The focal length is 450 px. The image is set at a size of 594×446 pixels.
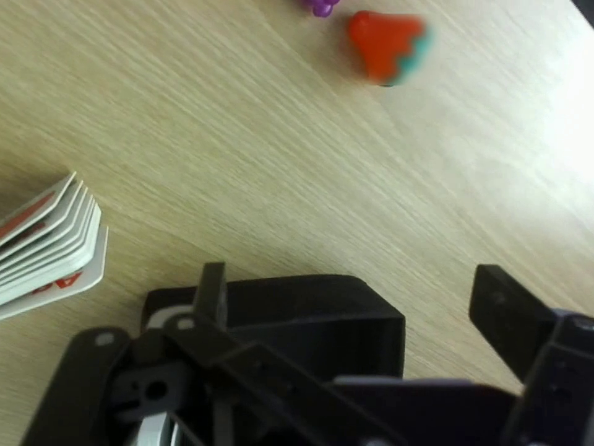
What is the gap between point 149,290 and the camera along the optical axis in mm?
301

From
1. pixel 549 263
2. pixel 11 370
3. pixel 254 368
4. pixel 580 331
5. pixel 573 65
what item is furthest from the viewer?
pixel 549 263

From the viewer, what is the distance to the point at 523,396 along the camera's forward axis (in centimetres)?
8.3

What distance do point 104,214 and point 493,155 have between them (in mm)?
292

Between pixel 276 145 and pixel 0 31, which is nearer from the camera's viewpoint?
pixel 0 31

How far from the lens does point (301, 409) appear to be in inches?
3.13

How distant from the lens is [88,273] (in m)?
0.198

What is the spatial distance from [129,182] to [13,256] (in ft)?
0.349

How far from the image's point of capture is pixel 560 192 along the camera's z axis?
1.319ft

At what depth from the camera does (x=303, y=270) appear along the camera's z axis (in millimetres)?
337

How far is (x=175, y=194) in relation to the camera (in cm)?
28.9

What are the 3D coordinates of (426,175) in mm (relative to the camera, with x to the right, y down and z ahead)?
(98, -36, 351)

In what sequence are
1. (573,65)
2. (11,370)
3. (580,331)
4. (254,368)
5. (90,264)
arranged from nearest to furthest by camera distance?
(254,368), (580,331), (90,264), (11,370), (573,65)

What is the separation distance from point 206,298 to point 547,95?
1.145 feet

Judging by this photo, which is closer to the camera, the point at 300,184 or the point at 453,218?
the point at 300,184

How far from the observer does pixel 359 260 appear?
352 mm

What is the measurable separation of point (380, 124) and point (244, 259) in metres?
0.136

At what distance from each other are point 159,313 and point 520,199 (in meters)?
0.301

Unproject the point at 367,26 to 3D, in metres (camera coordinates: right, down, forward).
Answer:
(0.044, -0.123, 0.289)

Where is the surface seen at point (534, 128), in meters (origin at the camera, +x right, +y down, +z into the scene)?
(0.188, -0.075, 0.374)

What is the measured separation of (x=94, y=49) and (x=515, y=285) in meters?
0.241

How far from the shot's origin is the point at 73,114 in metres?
0.256

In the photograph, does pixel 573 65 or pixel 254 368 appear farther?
pixel 573 65
